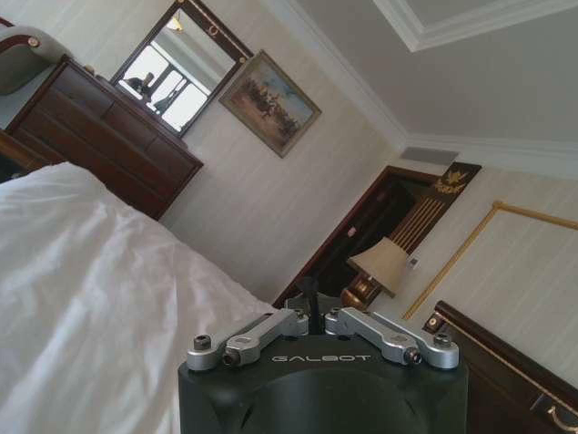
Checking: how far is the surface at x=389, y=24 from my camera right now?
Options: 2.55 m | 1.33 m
2.55 m
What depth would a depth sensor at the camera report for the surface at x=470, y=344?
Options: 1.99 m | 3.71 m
1.99 m
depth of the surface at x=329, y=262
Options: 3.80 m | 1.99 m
3.80 m
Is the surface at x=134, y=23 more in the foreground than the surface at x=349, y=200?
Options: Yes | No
Yes
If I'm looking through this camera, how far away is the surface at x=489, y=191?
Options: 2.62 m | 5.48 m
2.62 m
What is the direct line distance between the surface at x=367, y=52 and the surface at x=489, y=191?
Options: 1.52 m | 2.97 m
1.52 m
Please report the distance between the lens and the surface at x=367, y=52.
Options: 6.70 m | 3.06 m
3.06 m
